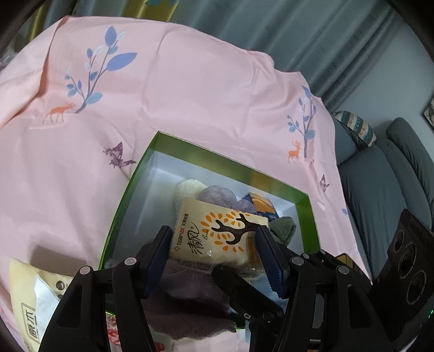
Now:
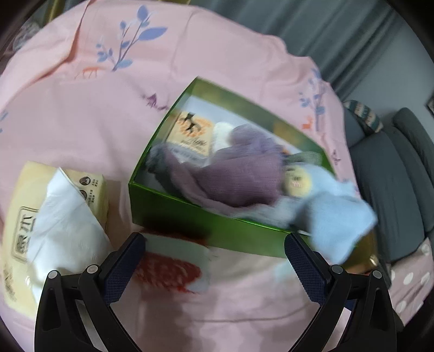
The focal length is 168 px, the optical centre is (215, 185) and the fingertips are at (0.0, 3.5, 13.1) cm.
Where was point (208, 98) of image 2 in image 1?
[174, 153]
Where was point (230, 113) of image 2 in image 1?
[200, 167]
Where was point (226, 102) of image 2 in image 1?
[195, 156]
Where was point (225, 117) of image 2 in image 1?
[194, 172]
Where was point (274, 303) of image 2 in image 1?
out of view
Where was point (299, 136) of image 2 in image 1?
[280, 185]
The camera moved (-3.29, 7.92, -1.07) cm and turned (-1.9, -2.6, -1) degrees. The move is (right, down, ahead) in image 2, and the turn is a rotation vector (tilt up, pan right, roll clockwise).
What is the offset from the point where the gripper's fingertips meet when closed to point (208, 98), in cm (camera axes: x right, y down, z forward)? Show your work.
Same point in image 1: (174, 153)
Lens distortion: too large to triangulate
Depth ≈ 22.6 cm
Right of the camera ≈ -1.0 cm
Down from the camera ≈ -12.9 cm
Offset = (right, down, depth) − fingertips = (-1.0, -12.9, 22.6) − (0.0, 3.5, 13.1) = (-1.0, -16.4, 9.5) cm
Between the fingers? no
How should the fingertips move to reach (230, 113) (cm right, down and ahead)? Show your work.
Same point in image 1: (200, 167)
Lens distortion: too large to triangulate
Depth ≈ 24.3 cm
Right of the camera ≈ 2.4 cm
Down from the camera ≈ -11.1 cm
Offset = (right, down, depth) − fingertips = (2.4, -11.1, 24.3) − (0.0, 3.5, 13.1) = (2.4, -14.6, 11.2) cm
Between the fingers? no
